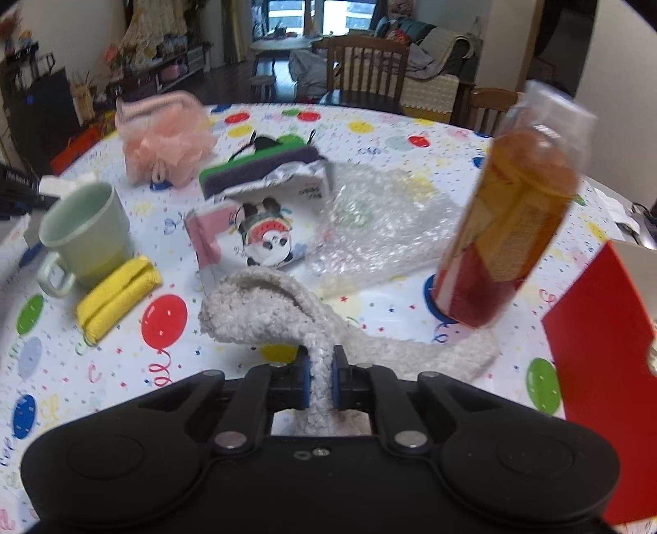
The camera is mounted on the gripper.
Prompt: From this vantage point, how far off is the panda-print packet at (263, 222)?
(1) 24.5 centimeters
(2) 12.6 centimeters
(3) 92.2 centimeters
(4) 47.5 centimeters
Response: 1

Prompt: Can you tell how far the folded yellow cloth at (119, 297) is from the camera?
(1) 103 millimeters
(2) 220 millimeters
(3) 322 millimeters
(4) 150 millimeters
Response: 2

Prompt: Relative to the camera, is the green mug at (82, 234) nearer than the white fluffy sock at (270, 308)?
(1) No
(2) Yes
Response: 1

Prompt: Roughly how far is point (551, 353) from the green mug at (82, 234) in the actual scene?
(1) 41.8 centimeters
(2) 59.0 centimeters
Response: 1

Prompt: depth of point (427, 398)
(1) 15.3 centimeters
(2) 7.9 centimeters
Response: 2

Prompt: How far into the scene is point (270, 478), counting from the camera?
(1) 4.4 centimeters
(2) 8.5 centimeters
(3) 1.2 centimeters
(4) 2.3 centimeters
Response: 1

